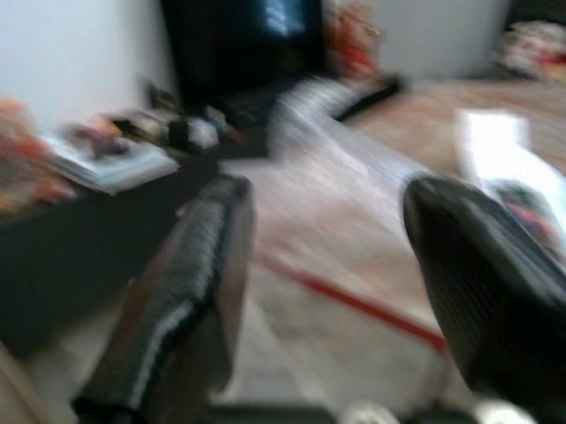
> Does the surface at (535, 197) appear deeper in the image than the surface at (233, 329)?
yes
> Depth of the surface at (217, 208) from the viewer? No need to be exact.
The camera is 3 inches from the surface at (217, 208).
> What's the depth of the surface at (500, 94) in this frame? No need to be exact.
Approximately 36 inches.
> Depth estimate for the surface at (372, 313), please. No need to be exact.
About 11 inches.
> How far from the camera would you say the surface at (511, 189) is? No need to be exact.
13 inches from the camera.
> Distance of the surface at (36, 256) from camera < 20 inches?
no
